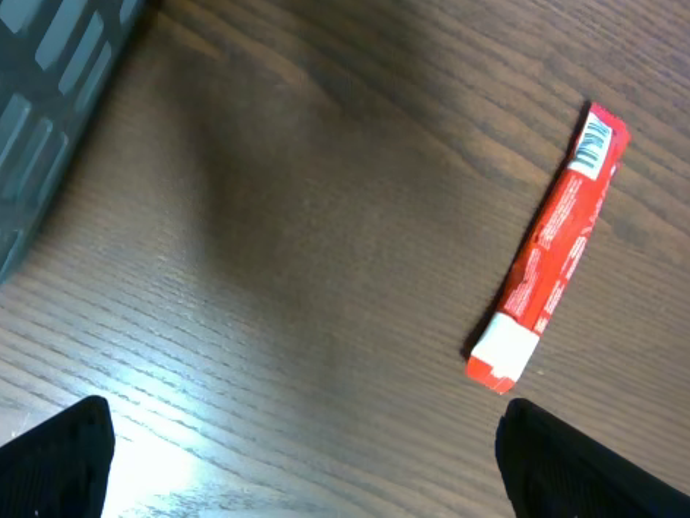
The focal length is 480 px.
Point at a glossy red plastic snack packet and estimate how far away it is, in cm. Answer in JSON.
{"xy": [550, 255], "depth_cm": 23.6}
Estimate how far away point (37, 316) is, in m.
0.211
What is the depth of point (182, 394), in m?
0.220
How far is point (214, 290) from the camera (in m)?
0.222
